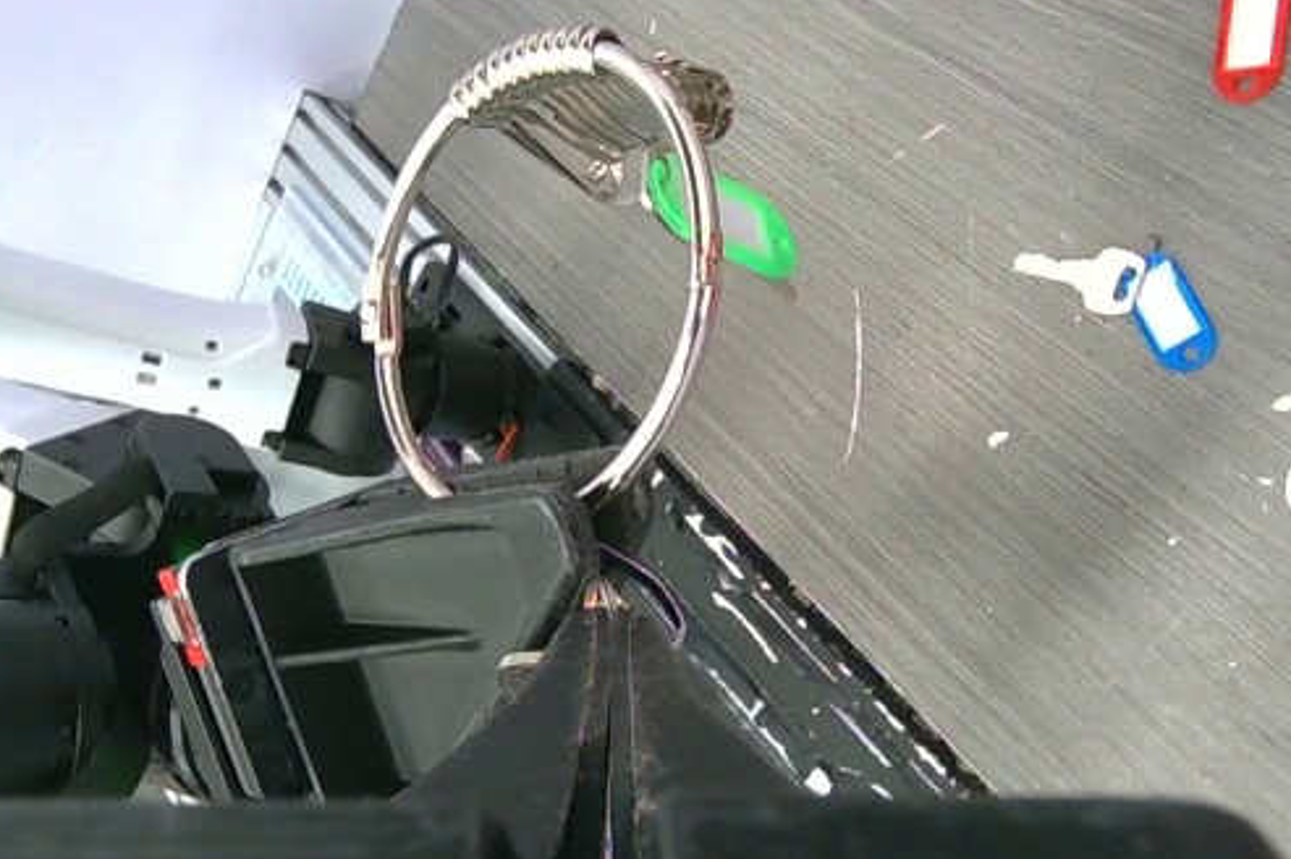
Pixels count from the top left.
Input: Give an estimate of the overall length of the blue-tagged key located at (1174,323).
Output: Approx. 4.1 centimeters.
